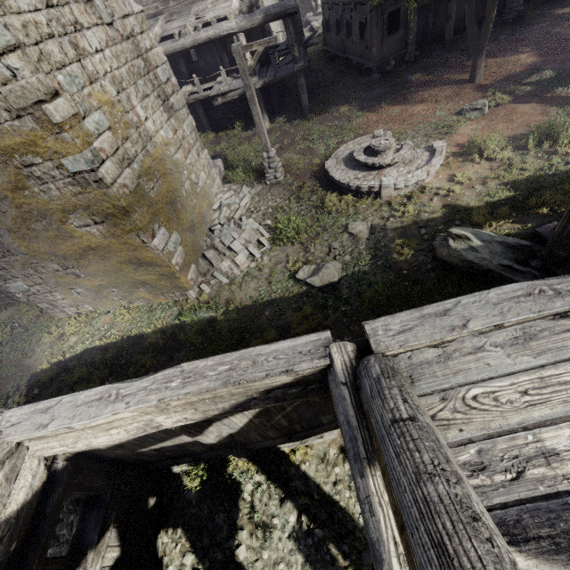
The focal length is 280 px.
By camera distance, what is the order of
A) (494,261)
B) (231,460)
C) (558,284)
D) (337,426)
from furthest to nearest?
(494,261) → (231,460) → (337,426) → (558,284)

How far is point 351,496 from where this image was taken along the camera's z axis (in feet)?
17.4

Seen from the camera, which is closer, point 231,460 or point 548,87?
point 231,460

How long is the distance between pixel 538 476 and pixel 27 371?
12.8 meters

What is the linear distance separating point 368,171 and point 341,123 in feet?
18.1

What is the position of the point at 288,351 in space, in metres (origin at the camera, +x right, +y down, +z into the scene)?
(0.03, 0.71, 3.04)

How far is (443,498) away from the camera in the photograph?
53.2 inches

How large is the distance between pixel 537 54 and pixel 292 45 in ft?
36.9

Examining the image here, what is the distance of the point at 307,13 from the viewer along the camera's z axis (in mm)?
29078

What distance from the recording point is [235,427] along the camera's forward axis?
4.47 metres

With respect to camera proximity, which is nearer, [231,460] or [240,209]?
[231,460]

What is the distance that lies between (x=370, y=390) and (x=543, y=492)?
4.20 ft

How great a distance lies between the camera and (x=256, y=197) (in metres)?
12.3

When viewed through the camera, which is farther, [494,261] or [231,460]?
[494,261]

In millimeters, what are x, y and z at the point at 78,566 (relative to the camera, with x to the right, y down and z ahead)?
(-2936, 4014, 4059)

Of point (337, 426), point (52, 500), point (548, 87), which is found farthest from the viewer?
point (548, 87)

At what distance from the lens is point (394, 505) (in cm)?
155

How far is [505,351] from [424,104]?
1450cm

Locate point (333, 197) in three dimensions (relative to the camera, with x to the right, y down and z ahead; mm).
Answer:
(1772, -3203, 10406)

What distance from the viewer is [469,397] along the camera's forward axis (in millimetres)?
2426

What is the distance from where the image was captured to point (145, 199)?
7.65 meters

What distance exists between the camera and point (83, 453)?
4.52 meters

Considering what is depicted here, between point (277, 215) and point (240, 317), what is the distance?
4.58 metres
